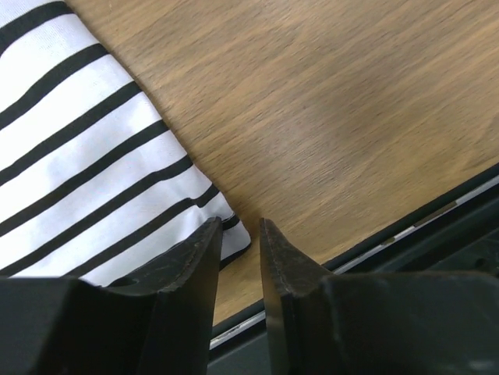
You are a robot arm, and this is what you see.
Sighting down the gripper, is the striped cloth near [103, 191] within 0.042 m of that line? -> No.
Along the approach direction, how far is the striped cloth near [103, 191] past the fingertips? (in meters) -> 0.010 m.
